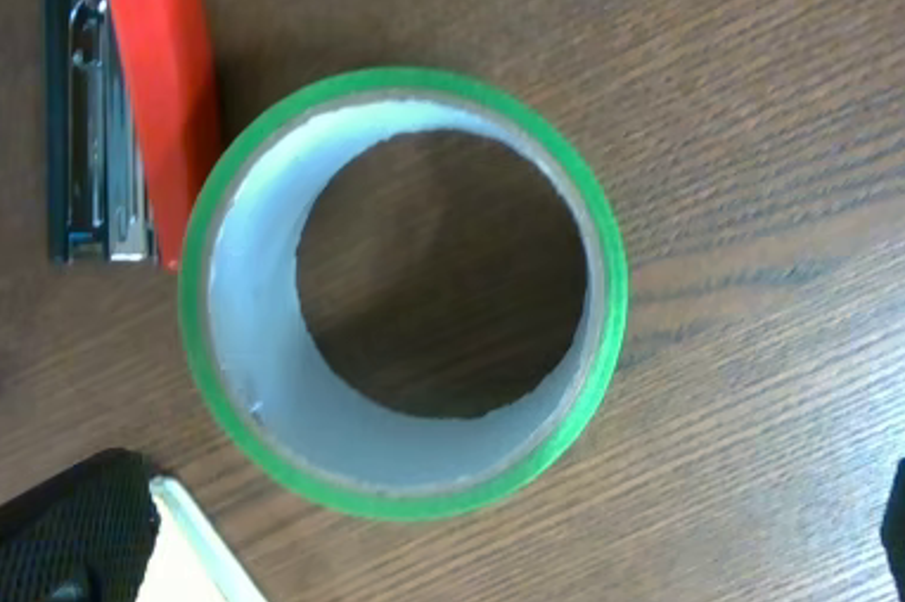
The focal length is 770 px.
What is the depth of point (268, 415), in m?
0.156
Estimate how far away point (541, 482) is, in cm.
19.9
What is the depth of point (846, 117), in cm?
19.5
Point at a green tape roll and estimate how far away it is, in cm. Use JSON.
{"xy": [389, 465], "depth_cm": 16.3}
